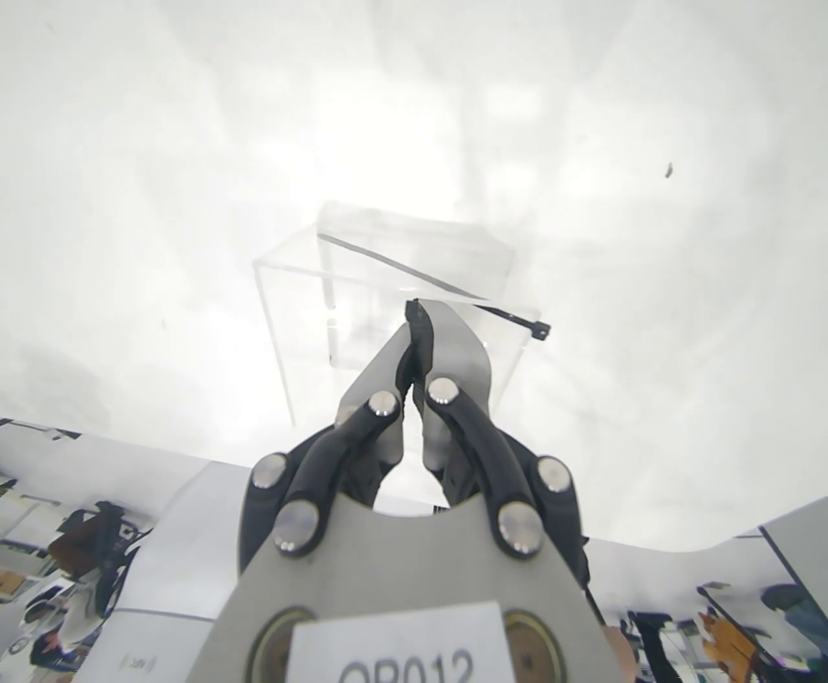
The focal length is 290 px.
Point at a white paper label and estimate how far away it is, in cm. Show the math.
Location: (458, 643)
Endpoints: (292, 642), (506, 642)
Apparent size = 506 - 292 = 214 px
True size ≈ 3.2 cm
Distance = focal length × true size / apparent size = 290 × 3.2 / 214 = 4.3 cm
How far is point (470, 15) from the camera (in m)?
0.080
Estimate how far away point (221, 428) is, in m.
0.250
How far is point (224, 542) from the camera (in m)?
0.390
